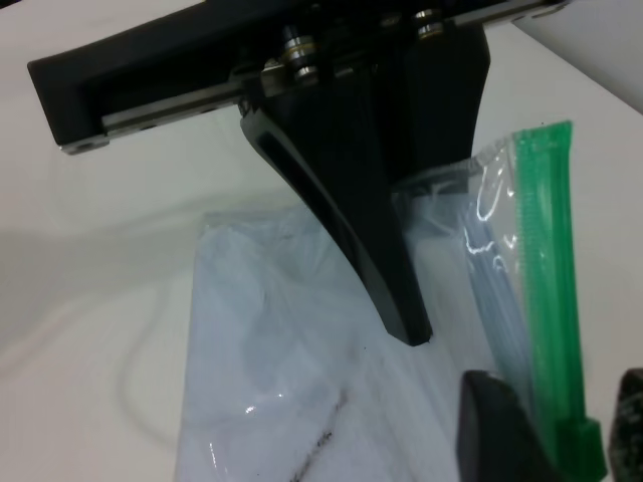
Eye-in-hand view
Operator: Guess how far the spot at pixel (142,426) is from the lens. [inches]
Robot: ~12.7 inches
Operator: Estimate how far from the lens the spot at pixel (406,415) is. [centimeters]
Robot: ~29.7 centimeters
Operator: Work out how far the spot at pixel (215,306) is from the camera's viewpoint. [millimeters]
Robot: ~358 millimeters
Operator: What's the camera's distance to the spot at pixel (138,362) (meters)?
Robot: ~0.345 meters
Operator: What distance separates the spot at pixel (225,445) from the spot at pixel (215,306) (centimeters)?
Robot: ~8.2 centimeters
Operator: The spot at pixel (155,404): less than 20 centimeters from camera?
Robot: no
